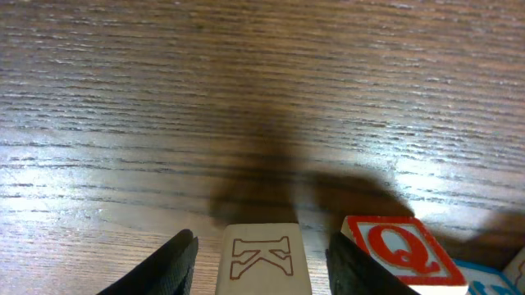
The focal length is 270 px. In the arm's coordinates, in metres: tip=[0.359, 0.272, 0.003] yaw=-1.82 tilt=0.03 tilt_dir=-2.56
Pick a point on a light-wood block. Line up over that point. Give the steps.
Light-wood block: at (489, 283)
Where the gripper would land: (259, 244)
Gap right in the picture ≈ 0.095 m
Gap up in the picture ≈ -0.024 m
Picture right, in the arm's axes = (cos(yaw), sin(yaw)) = (cos(-1.82), sin(-1.82)) = (-0.247, -0.969)
Picture up, in the arm's axes = (-sin(yaw), cos(yaw)) = (0.969, -0.247)
Move = gap right × picture right + gap up × picture up = 0.095 × (-0.247, -0.969) + (-0.024) × (0.969, -0.247) = (-0.047, -0.086) m
Target = tip + move = (0.359, 0.272) + (-0.047, -0.086) = (0.312, 0.186) m
Distance to move = √((-0.047)² + (-0.086)²) = 0.098 m
Lined up already (within 0.02 m)? 0.098 ≥ 0.02, so no
